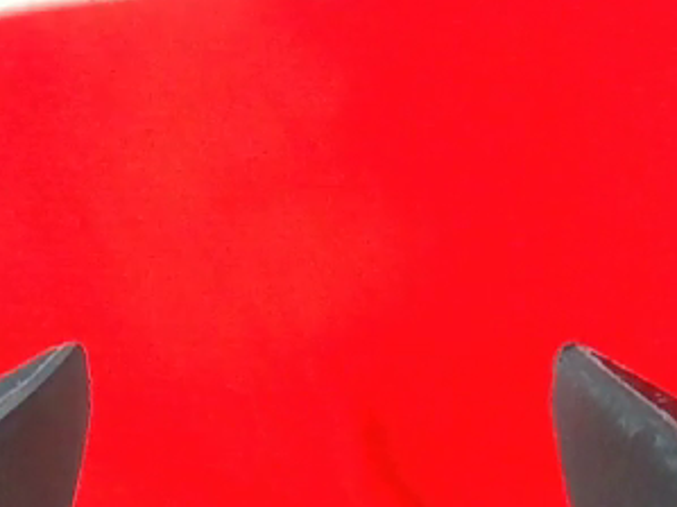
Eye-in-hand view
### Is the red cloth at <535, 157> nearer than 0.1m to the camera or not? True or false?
False

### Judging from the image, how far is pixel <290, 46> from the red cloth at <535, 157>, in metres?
About 0.108m

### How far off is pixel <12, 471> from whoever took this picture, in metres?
About 0.110m

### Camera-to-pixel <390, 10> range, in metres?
About 0.326m

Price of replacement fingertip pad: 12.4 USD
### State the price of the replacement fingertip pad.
12.4 USD

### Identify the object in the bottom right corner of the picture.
A dark grey gripper finger

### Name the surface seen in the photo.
A bright red, cloth-like surface

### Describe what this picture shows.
A plain, bright red surface fills nearly the whole view, with two dark grey gripper fingers at the lower left and lower right.

